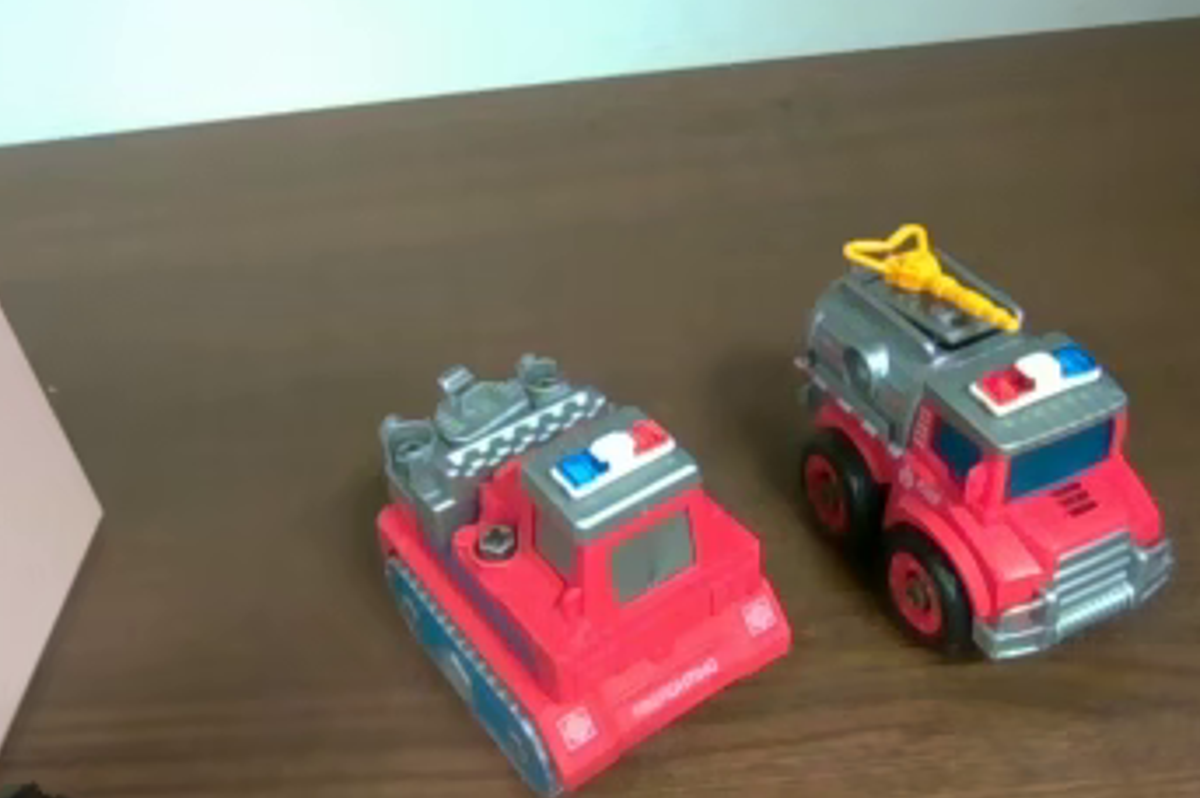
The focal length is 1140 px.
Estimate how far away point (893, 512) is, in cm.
28.7
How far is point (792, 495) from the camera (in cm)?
34.3
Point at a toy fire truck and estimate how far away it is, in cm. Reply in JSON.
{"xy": [586, 593], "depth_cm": 23.7}
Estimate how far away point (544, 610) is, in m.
0.245
